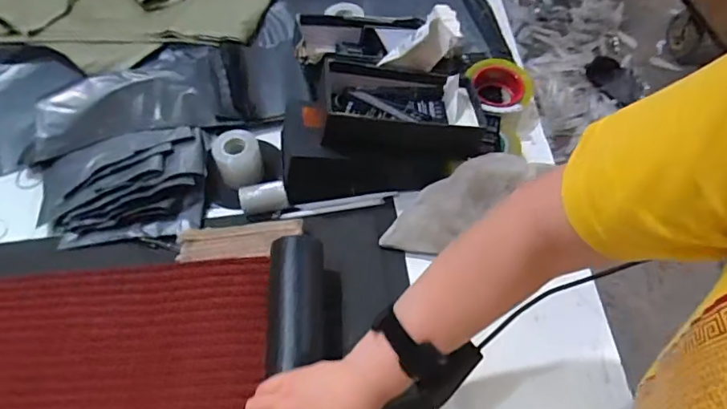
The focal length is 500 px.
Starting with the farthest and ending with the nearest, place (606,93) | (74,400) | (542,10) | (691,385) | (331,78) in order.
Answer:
(542,10)
(606,93)
(331,78)
(74,400)
(691,385)

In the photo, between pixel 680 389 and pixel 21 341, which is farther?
pixel 21 341

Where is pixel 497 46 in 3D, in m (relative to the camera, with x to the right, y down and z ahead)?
(0.240, -0.283, 0.889)

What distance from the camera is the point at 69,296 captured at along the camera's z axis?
2.102ft

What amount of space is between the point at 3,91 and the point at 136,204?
0.39 metres

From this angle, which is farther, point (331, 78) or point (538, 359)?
point (331, 78)

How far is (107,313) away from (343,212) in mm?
336

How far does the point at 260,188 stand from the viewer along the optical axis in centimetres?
71.4

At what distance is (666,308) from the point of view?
59.3 centimetres

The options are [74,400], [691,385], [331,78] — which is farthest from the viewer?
[331,78]

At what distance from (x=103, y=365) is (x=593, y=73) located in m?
1.96

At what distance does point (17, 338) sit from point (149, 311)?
6.40 inches

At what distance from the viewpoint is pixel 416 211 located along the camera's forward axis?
0.67 metres

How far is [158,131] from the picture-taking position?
0.77 m

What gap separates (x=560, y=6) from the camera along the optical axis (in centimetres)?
215.3

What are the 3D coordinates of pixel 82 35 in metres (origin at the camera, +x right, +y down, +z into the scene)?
(-0.548, -0.329, 0.965)

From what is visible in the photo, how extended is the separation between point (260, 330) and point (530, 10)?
2.07m

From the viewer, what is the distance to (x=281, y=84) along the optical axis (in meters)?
0.89

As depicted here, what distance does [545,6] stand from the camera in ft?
7.16

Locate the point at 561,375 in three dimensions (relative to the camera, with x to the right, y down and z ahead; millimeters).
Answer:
(230, 199, 577)

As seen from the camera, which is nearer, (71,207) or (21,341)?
(21,341)

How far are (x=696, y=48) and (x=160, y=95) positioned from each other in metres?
1.93

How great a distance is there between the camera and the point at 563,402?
1.839ft
